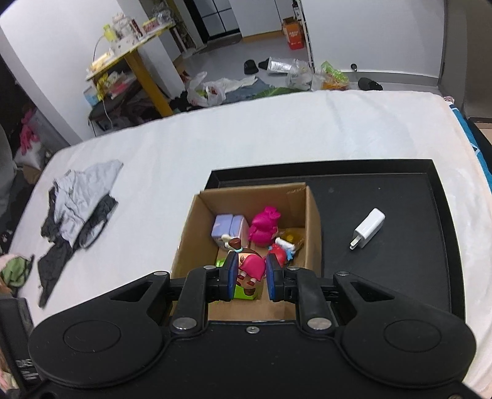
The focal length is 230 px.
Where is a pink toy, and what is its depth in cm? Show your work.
Position in the image: (264, 227)
Opposite edges: (257, 245), (272, 206)
Size in pixels = sqrt((272 - 257)^2 + (245 - 206)^2) = 42 px
Actual size: about 5.7 cm
Distance from the camera = focal length * actual size / size in pixels = 230 * 5.7 / 42 = 31.2 cm
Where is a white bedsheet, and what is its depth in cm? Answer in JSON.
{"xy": [277, 138], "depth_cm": 46.5}
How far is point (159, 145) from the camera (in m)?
0.59
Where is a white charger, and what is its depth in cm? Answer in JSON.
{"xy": [367, 229], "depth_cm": 27.0}
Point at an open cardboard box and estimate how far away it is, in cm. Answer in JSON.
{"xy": [312, 221], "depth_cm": 24.4}
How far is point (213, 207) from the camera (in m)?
0.32
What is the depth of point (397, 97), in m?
0.43
